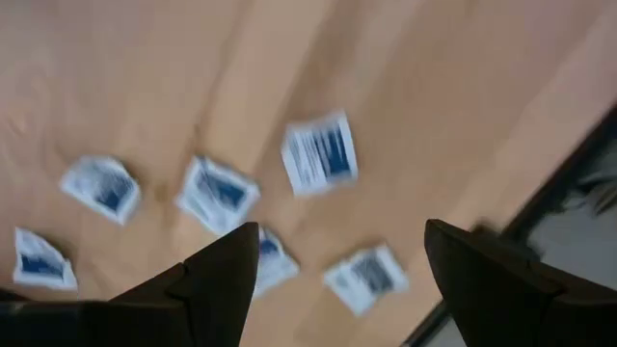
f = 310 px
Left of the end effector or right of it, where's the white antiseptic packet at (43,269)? left
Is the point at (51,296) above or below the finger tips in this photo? Below.
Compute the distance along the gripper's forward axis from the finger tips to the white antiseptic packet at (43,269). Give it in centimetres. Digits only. 11.5
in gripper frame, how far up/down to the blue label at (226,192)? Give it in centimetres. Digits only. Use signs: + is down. 3.1
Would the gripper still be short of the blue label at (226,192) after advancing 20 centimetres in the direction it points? No.
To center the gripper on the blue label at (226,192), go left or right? left
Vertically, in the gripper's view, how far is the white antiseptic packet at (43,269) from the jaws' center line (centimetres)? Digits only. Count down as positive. 10.3
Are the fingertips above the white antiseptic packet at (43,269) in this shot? Yes.
